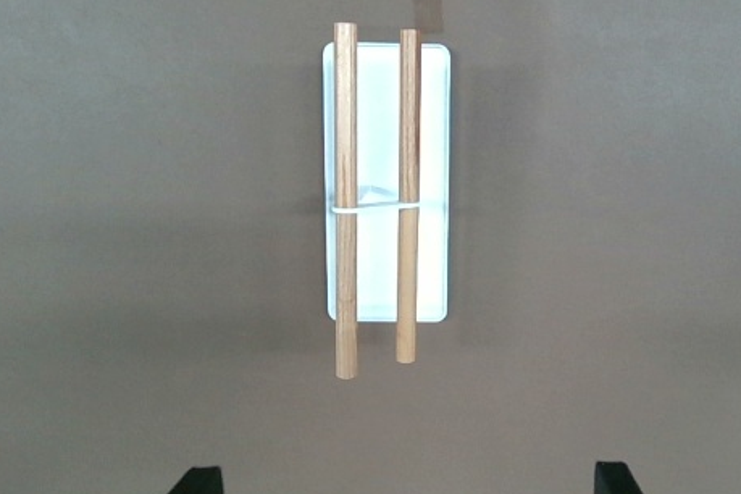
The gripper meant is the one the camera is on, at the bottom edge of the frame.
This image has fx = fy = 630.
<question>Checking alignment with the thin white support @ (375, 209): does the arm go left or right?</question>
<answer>left</answer>
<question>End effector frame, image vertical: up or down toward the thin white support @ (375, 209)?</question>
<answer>up</answer>
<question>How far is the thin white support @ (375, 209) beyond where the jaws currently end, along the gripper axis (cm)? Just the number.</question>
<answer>29.0</answer>
